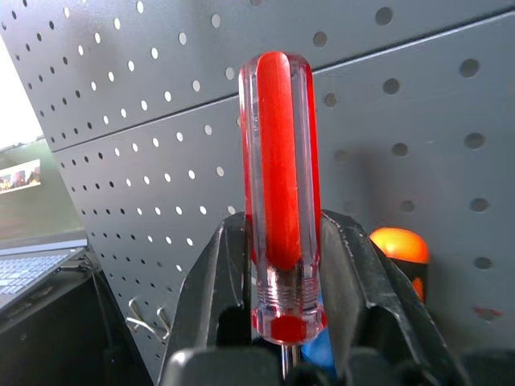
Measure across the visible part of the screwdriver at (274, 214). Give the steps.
Actual size ≈ 2.3 cm
Opposite edges: (245, 216), (320, 212)
Size in the image = √((320 − 245)² + (216 − 212)²) = 75 px
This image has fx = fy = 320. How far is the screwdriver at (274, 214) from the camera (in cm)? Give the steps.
Distance = focal length × actual size ÷ size in the image = 320 × 2.3 ÷ 75 = 9.8 cm
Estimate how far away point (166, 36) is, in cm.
17.5
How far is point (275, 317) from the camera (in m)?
0.097
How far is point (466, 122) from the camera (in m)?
0.107
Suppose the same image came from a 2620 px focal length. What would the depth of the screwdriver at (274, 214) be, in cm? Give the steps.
Distance = focal length × actual size ÷ size in the image = 2620 × 2.3 ÷ 75 = 80.3 cm
